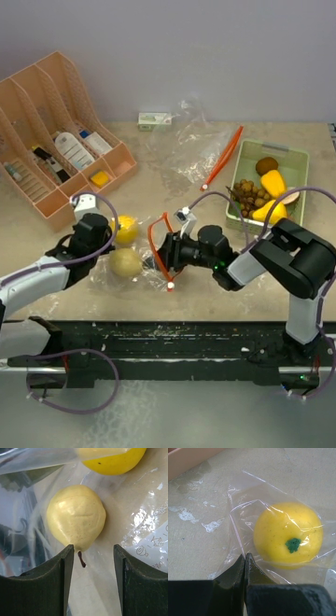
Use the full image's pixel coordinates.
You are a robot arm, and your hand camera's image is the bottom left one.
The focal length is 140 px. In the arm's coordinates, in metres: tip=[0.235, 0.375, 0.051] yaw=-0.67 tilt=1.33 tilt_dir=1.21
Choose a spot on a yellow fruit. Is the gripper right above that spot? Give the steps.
Yellow fruit: at (113, 458)
Spot straight below the gripper: (118, 550)
Offset right in the image ≈ 0.044 m (measured in the arm's xy plane; from this camera angle, the point appears left of the landing spot)
Offset up in the image ≈ 0.077 m
Image right, in the arm's axes = (cos(yaw), sin(yaw)) = (cos(-0.67), sin(-0.67)) = (0.784, -0.621)
Image up, in the arm's axes = (-sin(yaw), cos(yaw)) = (0.621, 0.784)
Move = offset right × image right + offset up × image up = 0.044 × (0.784, -0.621) + 0.077 × (0.621, 0.784) = (0.082, 0.033) m
New position = tip + move = (0.235, 0.375) + (0.082, 0.033) = (0.317, 0.408) m
Length of the move = √(0.082² + 0.033²) = 0.088 m
Lined up (within 0.02 m)? 0.088 ≥ 0.02, so no
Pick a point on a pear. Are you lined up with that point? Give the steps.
Pear: at (76, 517)
Spot straight below the gripper: (118, 550)
Offset right in the image ≈ -0.010 m
Offset up in the image ≈ 0.033 m
Image right, in the arm's axes = (cos(yaw), sin(yaw)) = (cos(-0.67), sin(-0.67)) = (0.784, -0.621)
Image up, in the arm's axes = (-sin(yaw), cos(yaw)) = (0.621, 0.784)
Move = offset right × image right + offset up × image up = -0.010 × (0.784, -0.621) + 0.033 × (0.621, 0.784) = (0.013, 0.032) m
New position = tip + move = (0.235, 0.375) + (0.013, 0.032) = (0.248, 0.407) m
Length of the move = √(0.013² + 0.032²) = 0.035 m
Lined up (within 0.02 m)? 0.035 ≥ 0.02, so no
